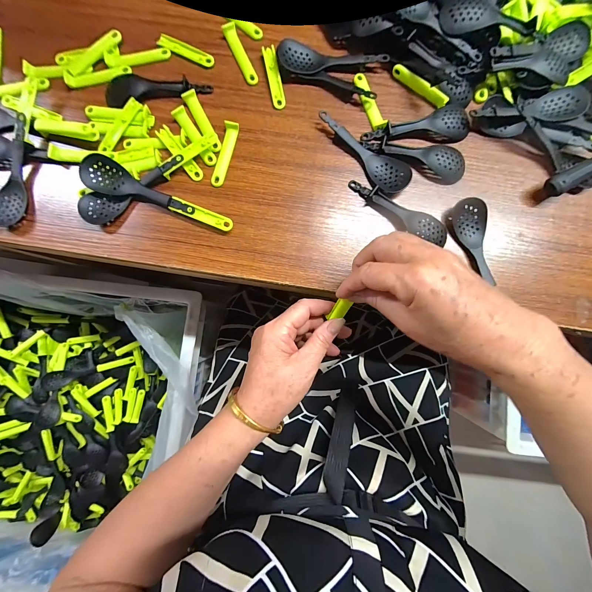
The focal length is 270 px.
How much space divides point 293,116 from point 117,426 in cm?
71.4

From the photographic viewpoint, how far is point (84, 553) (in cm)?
24.1

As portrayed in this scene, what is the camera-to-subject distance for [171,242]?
0.32m

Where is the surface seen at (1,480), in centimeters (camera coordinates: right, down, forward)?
(-69.1, 43.3, 64.0)

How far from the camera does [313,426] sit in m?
0.36

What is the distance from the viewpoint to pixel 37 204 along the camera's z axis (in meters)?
0.33

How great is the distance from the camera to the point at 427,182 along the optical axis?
1.064ft

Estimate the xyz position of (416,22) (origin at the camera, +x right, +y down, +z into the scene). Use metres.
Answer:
(0.135, -0.307, 0.306)

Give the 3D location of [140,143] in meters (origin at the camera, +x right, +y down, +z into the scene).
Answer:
(-0.188, -0.185, 0.330)

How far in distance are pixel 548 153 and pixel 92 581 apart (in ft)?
2.04

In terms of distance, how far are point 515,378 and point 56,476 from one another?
2.941ft

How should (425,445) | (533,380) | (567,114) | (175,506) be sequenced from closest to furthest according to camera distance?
(533,380)
(175,506)
(567,114)
(425,445)

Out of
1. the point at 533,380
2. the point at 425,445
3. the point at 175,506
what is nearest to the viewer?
the point at 533,380

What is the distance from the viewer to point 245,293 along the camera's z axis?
2.044ft

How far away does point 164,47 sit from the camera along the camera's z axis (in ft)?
1.11

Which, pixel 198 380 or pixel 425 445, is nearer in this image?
pixel 425 445

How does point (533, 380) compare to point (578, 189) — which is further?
point (578, 189)

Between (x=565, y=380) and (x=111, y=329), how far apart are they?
2.591 ft

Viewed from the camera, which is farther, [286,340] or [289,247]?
[289,247]

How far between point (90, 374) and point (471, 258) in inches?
31.05

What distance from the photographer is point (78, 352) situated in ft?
2.18

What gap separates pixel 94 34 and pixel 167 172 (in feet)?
0.66

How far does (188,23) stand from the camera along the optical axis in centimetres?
35.1
